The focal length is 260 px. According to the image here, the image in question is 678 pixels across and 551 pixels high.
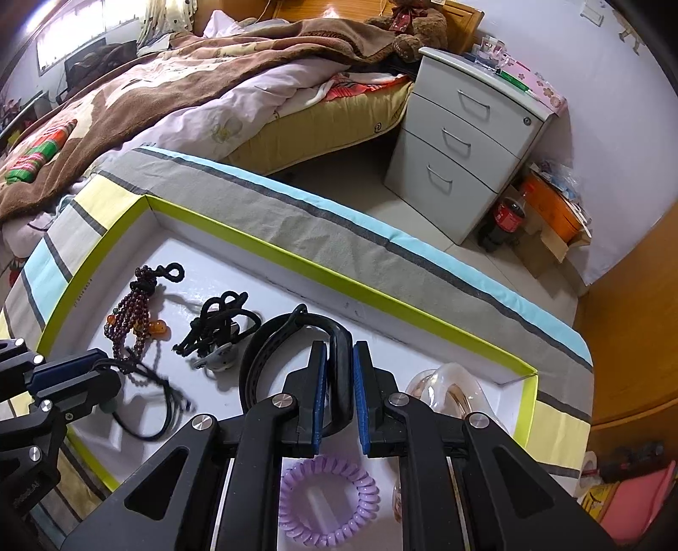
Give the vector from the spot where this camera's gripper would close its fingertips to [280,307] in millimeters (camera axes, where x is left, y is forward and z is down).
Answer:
(33, 16, -23)

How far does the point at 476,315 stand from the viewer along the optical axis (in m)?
0.16

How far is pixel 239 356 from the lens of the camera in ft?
0.42

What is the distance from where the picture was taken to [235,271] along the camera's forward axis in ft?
0.50

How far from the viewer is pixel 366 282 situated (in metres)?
0.16

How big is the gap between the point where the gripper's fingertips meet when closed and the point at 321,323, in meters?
0.02

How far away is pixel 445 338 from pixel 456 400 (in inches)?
1.44

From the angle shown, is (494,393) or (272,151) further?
(272,151)

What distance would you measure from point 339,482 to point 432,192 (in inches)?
34.99

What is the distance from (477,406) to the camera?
9.7 cm

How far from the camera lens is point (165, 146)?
327 mm

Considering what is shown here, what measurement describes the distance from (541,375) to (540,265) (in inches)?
37.11

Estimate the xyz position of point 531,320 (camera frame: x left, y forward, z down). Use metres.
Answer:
(-0.156, 0.166, 0.029)

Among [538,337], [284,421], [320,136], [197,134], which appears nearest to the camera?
[284,421]

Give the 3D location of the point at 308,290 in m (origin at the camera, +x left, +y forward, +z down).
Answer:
(0.016, 0.142, 0.003)

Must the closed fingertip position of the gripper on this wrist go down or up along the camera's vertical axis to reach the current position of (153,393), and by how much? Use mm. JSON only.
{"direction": "down", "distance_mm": 24}

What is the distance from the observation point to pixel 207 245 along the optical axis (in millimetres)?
152

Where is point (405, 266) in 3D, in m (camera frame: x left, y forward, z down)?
(-0.046, 0.171, -0.012)

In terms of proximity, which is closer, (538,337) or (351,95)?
(538,337)

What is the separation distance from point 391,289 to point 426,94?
0.75m

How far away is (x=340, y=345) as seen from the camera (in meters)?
0.12

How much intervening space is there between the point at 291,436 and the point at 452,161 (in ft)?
2.75

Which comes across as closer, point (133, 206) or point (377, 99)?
point (133, 206)

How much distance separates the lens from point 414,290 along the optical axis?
163 mm

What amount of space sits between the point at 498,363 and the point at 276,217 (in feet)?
0.57

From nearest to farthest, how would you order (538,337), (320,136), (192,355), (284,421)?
1. (284,421)
2. (192,355)
3. (538,337)
4. (320,136)

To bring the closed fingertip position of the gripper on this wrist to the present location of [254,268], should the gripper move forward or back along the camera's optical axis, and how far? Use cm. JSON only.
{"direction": "forward", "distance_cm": 1.9}
